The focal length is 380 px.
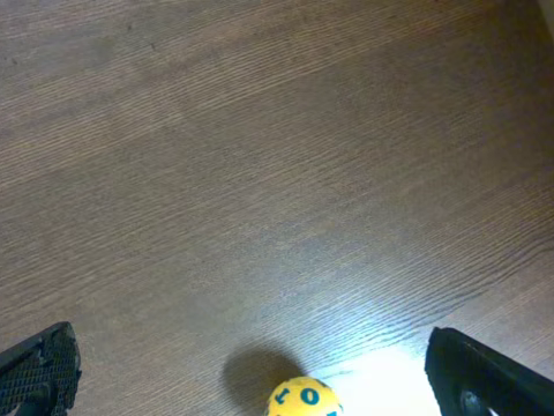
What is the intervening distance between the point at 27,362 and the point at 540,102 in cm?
53.2

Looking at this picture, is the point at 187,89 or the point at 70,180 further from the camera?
the point at 187,89

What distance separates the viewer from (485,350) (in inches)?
3.10

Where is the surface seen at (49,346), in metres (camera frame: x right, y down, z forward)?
(-0.050, 0.030, 0.079)

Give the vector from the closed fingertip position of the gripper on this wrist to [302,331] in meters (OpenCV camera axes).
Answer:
(0.029, 0.078, 0.250)

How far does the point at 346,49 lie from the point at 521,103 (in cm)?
21.7

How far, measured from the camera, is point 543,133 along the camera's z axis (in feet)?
1.44

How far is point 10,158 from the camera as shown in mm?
285

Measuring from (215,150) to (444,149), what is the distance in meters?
0.24

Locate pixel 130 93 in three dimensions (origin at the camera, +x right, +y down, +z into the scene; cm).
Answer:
(-12.5, -9.9, 31.4)

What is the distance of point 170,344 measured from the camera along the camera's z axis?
1.020ft

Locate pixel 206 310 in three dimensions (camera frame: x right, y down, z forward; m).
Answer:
(-0.062, 0.088, 0.321)

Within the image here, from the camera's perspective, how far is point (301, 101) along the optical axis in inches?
14.08

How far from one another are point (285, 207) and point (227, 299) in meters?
0.10

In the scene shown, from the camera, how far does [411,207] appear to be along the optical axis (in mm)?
384

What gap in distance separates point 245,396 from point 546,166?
1.345ft

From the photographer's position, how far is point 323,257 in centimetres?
35.4

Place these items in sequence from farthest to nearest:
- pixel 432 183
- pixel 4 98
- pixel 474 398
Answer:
1. pixel 432 183
2. pixel 4 98
3. pixel 474 398

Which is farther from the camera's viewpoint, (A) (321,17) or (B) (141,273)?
(A) (321,17)

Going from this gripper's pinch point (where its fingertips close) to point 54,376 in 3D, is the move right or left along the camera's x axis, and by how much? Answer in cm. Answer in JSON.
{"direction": "left", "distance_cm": 4.5}

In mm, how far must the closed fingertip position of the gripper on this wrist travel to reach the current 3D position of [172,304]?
239

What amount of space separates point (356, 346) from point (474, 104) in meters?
0.28

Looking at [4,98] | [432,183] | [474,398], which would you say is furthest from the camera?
[432,183]

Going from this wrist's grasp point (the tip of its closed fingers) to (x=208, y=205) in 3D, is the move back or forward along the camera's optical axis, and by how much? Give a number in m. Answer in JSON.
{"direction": "forward", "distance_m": 0.232}

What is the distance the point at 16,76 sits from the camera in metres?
0.29

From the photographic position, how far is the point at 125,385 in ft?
0.98

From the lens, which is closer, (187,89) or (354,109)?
(187,89)
